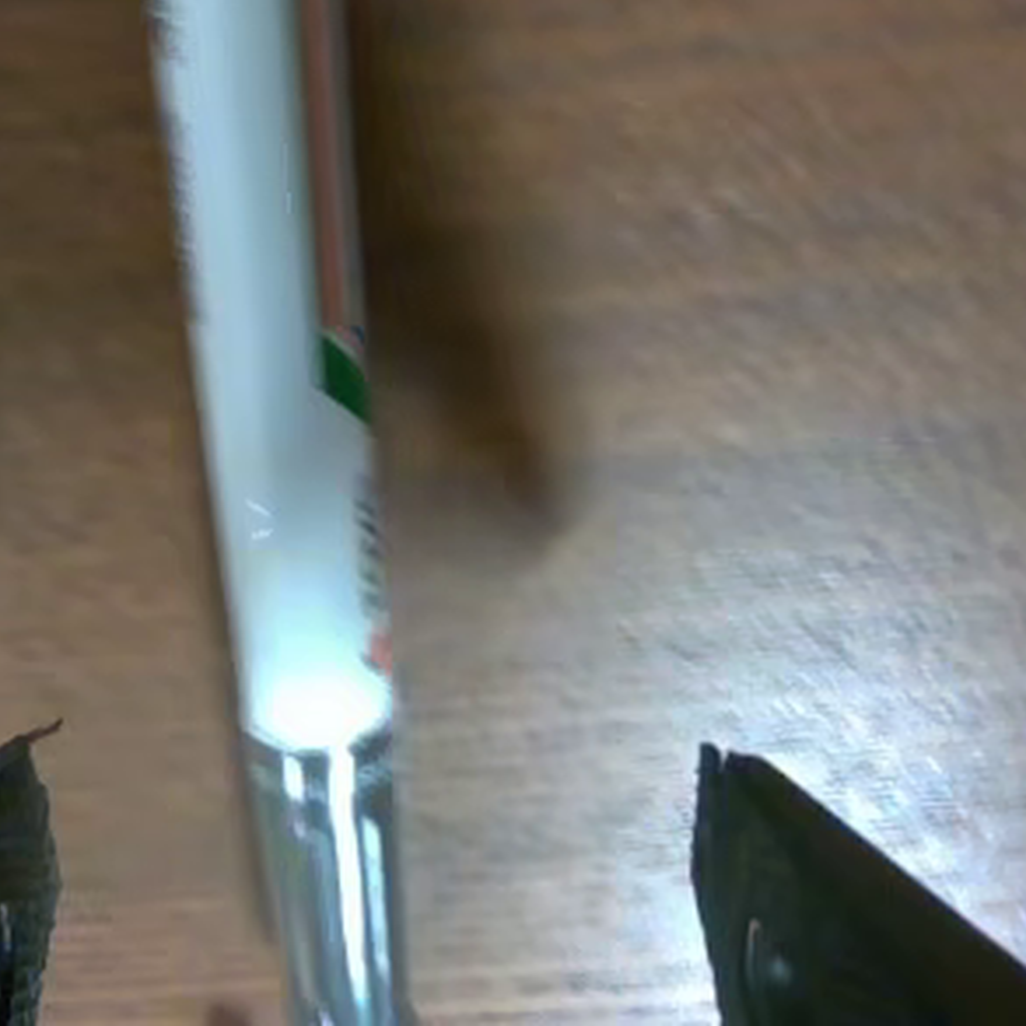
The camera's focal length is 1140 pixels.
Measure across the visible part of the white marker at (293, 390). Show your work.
True size ≈ 1.6 cm
Edge pixels: (199, 402), (366, 382)
Size in the image = √((366 − 199)² + (402 − 382)²) = 168 px
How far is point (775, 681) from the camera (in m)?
0.12
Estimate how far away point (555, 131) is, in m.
0.11
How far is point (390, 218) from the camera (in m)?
0.11
